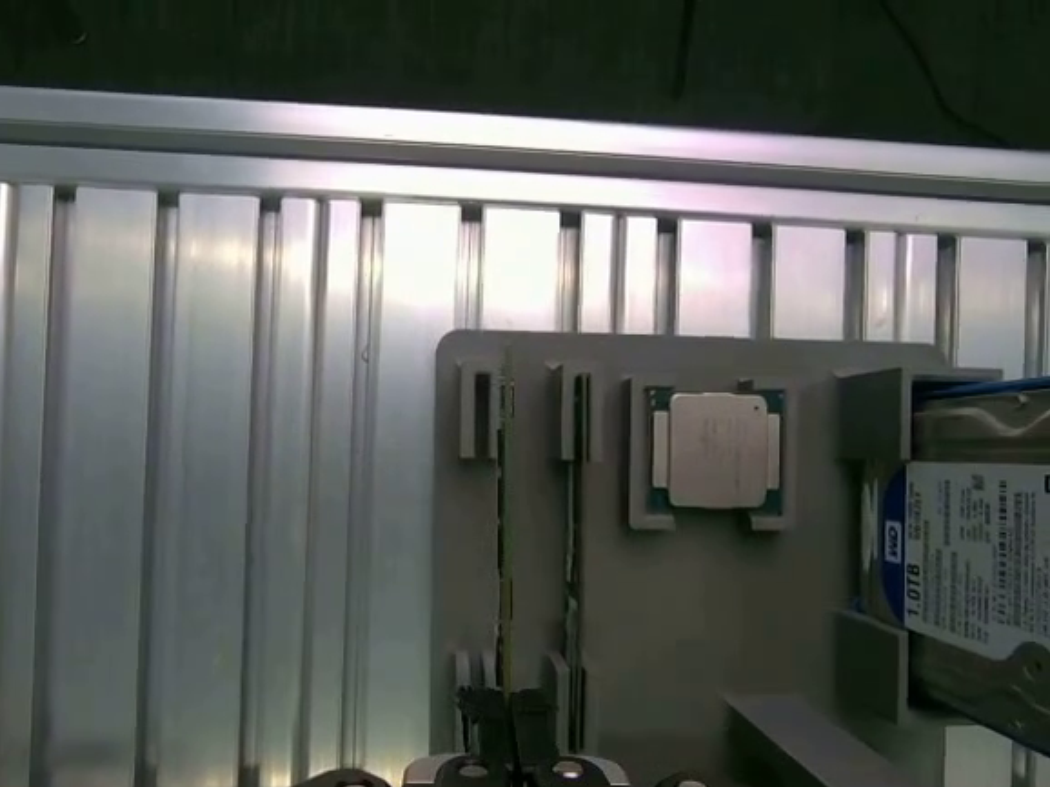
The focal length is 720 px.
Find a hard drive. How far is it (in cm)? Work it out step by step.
Location: (963, 573)
Edges: (957, 388), (957, 709)
Span in pixels = 709 - 388 = 321 px
Physical span ≈ 10.4 cm
Distance from the camera = focal length × physical span / span in pixels = 720 × 10.4 / 321 = 23.3 cm
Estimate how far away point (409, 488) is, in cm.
28.0
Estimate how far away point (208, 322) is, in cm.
28.0
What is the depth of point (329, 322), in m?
0.28
